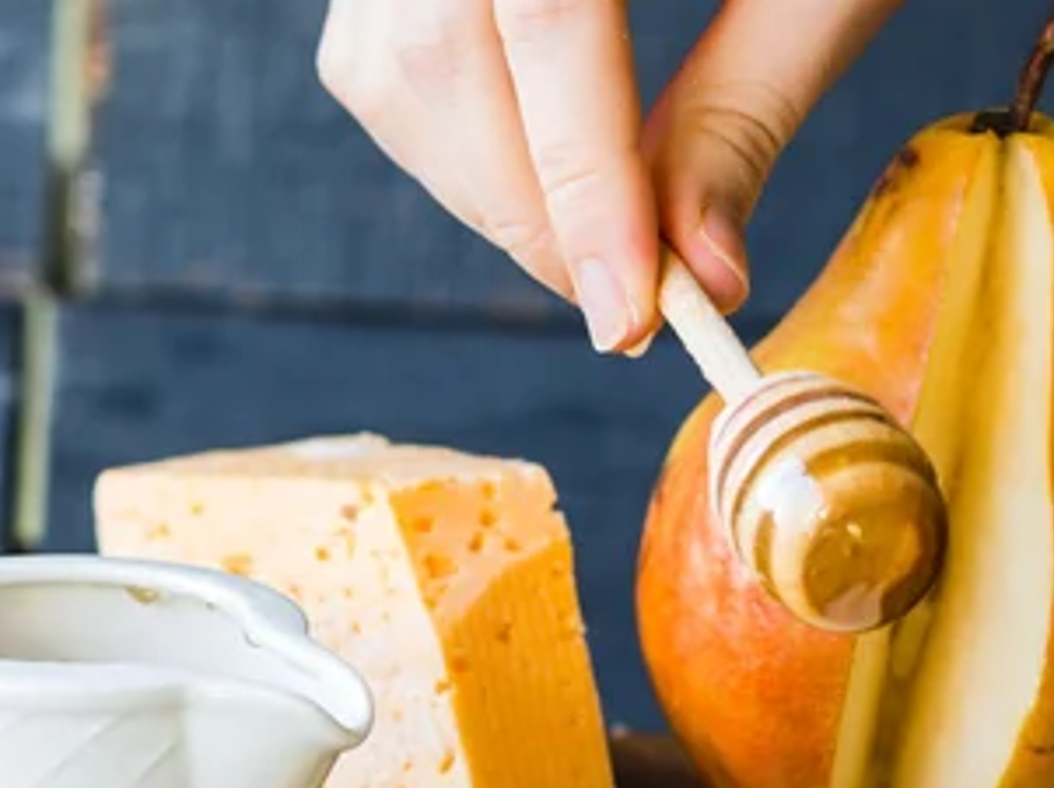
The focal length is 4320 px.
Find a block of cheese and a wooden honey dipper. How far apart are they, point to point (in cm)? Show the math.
Block of cheese: pixel (418, 646), depth: about 67.0 cm
Wooden honey dipper: pixel (810, 481), depth: about 59.2 cm
Difference in the image plane: about 6.2 cm
Depth difference = 67.0 - 59.2 = 7.8 cm
Total distance = sqrt(difference in the image plane^2 + depth difference^2) = sqrt(6.2^2 + 7.8^2) = 10.0 cm
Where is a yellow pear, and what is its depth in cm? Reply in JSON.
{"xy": [1024, 537], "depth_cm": 66.9}
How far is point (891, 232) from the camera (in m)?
0.68
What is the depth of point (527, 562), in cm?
67.8
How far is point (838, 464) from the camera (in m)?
0.59
